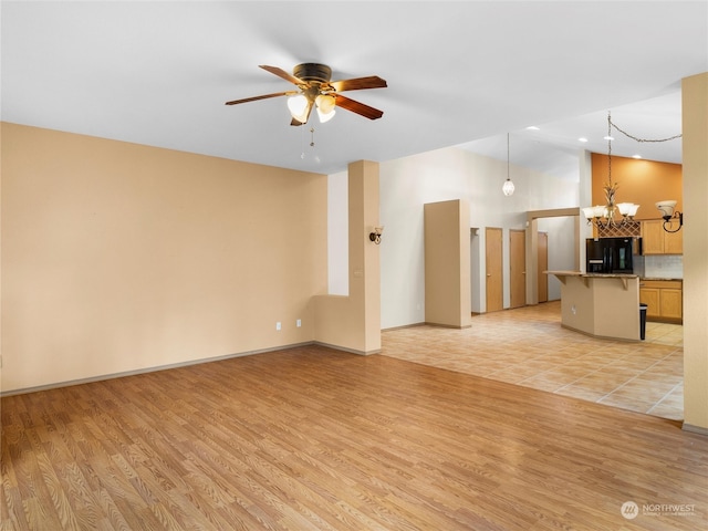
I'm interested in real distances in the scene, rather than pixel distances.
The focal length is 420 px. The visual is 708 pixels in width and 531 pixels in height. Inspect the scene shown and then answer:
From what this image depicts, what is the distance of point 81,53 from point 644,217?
9.77 meters

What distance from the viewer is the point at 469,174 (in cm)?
970

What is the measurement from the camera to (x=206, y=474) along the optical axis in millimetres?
2645

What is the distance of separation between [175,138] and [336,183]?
292 cm

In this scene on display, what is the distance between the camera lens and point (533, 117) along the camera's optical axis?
13.9ft

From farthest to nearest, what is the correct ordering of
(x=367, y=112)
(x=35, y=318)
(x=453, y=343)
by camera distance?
(x=453, y=343), (x=35, y=318), (x=367, y=112)

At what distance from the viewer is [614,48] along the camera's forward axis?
282cm

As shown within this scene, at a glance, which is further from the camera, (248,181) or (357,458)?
(248,181)

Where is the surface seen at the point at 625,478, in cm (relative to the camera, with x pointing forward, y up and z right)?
(253, -129, 164)

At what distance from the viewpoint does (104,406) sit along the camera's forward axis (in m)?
3.92

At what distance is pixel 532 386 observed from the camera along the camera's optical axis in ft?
14.5

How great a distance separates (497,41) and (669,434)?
10.3ft

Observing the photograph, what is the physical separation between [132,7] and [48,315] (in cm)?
354

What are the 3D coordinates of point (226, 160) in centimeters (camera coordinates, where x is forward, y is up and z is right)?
(585, 146, -179)

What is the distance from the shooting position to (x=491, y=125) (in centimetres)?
448

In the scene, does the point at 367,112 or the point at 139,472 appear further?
the point at 367,112

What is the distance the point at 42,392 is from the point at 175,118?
3168mm

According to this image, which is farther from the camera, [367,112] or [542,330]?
[542,330]

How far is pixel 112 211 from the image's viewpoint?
4895 mm

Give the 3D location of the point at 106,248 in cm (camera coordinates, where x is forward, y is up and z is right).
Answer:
(485, 20, -287)

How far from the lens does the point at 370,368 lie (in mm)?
5258

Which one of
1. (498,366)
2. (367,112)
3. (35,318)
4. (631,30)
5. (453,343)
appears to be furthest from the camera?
(453,343)

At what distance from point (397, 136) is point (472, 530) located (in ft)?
13.1
